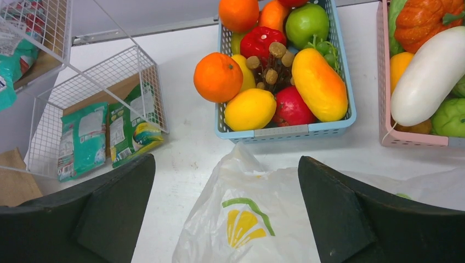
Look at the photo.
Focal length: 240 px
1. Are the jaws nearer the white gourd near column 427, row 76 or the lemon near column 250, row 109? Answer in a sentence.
The lemon, it's closer.
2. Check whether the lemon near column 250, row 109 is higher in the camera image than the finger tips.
Yep.
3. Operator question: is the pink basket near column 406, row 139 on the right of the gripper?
Yep.
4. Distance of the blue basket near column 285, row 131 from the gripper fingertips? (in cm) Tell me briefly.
Estimated at 21.5 cm.
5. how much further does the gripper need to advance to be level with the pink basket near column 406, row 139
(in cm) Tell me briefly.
Still 10.1 cm.
